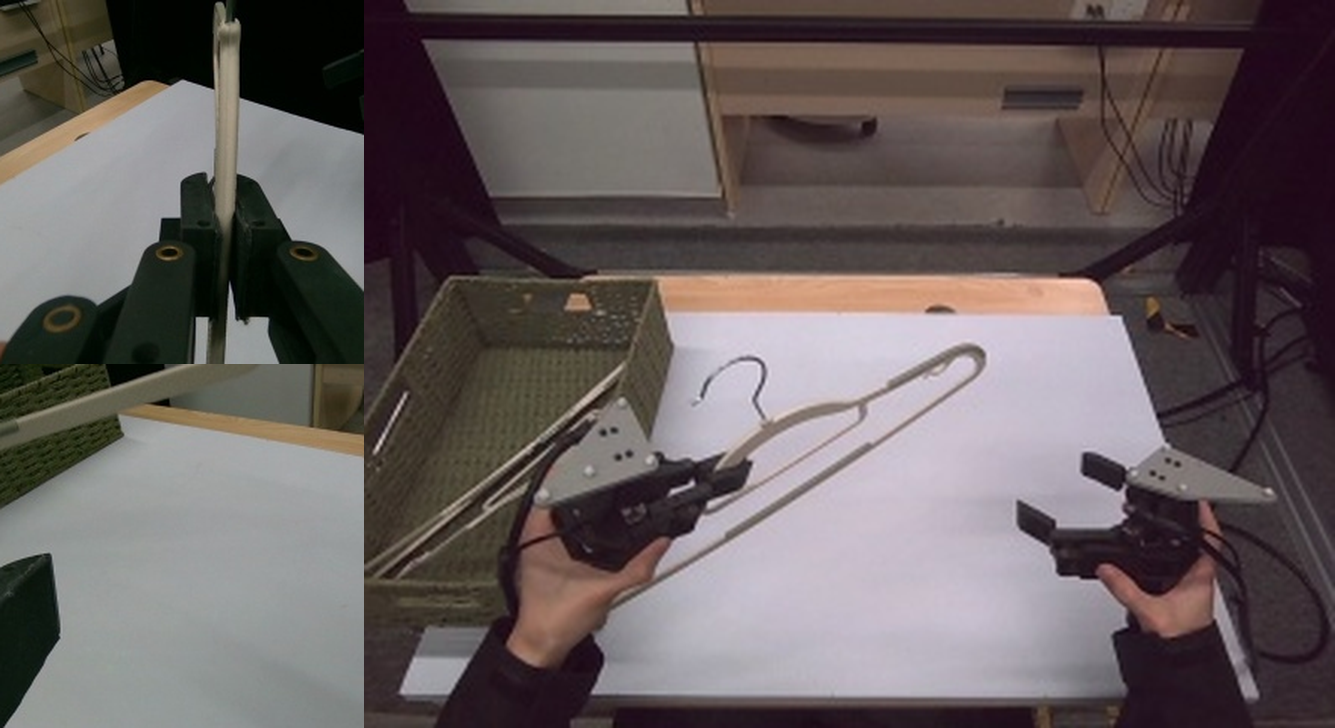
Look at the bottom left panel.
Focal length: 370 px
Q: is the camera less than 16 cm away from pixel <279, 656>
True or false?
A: False.
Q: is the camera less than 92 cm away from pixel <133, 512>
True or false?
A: True.
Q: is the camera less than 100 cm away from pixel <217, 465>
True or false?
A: True.
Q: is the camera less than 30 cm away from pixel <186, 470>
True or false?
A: False.
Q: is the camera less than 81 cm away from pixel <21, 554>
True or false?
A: True.
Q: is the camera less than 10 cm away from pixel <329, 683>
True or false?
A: False.
